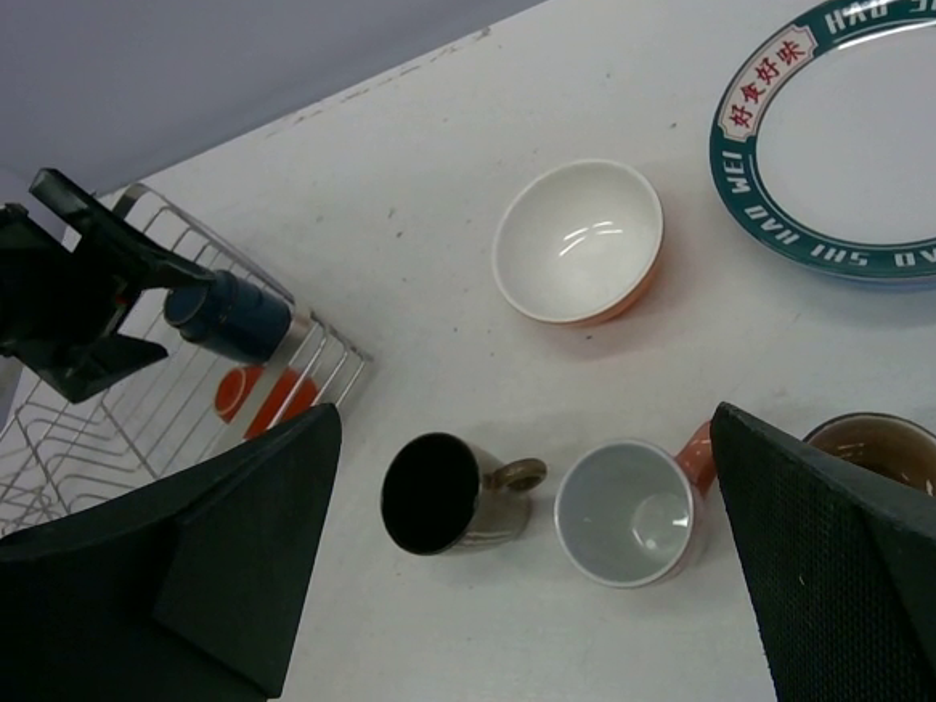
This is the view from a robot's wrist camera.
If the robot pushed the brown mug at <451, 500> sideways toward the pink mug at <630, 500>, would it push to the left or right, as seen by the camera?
right
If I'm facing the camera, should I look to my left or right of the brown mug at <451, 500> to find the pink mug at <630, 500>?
left
